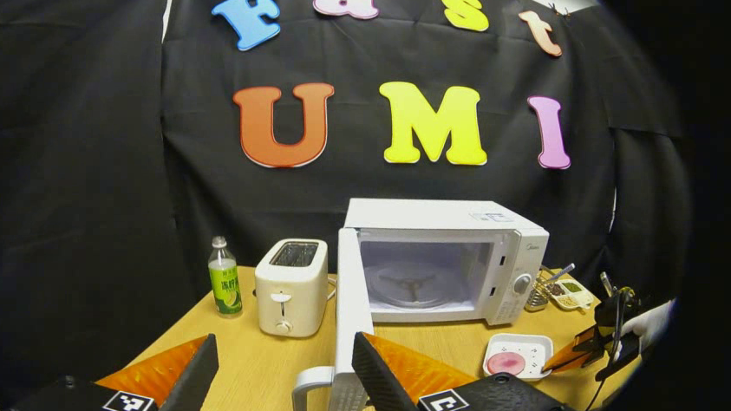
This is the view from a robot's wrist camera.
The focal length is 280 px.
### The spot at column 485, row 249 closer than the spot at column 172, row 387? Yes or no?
no

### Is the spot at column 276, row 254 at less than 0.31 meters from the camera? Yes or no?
no

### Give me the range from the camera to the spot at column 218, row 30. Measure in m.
roughly 0.662 meters

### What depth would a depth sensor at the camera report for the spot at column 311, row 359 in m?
roughly 0.402 meters

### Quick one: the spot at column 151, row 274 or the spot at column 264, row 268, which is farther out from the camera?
the spot at column 151, row 274

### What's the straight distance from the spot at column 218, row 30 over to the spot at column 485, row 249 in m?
roughly 1.046 meters

